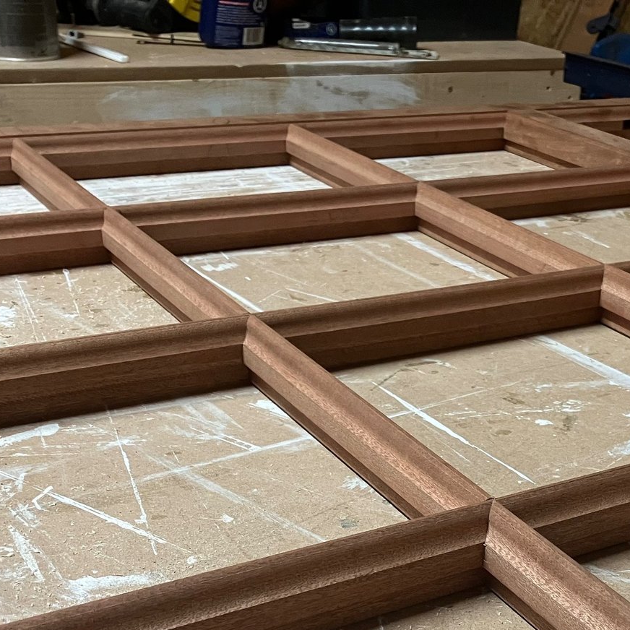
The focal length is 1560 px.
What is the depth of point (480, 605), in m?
1.08
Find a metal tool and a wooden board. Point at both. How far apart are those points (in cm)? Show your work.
Metal tool: at (358, 48), depth ≈ 217.3 cm
Wooden board: at (183, 81), depth ≈ 199.6 cm
Offset across the image ≈ 23.2 cm
Depth offset = 217.3 - 199.6 = 17.7 cm
Distance = √(offset across the image² + depth offset²) = √(23.2² + 17.7²) = 29.2 cm
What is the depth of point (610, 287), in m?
1.37
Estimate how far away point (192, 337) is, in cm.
124.1
